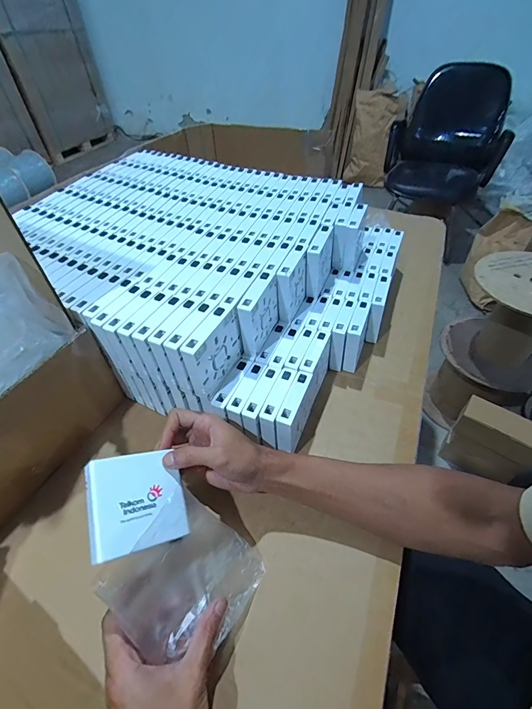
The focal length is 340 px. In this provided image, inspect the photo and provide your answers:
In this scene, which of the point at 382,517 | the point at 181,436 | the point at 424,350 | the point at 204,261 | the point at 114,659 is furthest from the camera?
the point at 424,350

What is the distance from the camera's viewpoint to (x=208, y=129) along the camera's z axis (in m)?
0.957

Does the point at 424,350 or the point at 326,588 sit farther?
the point at 424,350

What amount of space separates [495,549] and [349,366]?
29.3 cm

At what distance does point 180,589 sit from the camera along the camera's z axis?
32.7 cm

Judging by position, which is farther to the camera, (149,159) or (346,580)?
(149,159)

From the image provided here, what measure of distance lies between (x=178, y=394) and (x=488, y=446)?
1025 mm

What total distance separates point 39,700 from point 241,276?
480 millimetres

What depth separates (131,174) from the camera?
28.65 inches

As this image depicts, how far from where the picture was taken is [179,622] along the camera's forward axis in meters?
0.309

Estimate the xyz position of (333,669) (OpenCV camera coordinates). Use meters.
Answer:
(0.063, 0.290, 0.309)

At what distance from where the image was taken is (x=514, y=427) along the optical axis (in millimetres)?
960

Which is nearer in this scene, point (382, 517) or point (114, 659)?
point (114, 659)

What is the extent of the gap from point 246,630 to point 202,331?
31.0cm

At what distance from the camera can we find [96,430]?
1.654ft

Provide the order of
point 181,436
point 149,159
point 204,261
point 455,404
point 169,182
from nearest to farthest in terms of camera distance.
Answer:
point 181,436 < point 204,261 < point 169,182 < point 149,159 < point 455,404

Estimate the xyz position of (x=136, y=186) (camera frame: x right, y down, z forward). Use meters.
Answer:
(-0.265, -0.344, 0.686)

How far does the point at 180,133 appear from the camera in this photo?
92.1 cm

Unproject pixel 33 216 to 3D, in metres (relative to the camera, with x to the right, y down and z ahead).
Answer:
(-0.411, -0.244, 0.592)

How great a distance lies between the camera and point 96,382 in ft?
1.527

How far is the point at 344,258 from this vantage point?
0.593 meters

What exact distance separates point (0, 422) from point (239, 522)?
290mm

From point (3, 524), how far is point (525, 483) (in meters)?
1.312
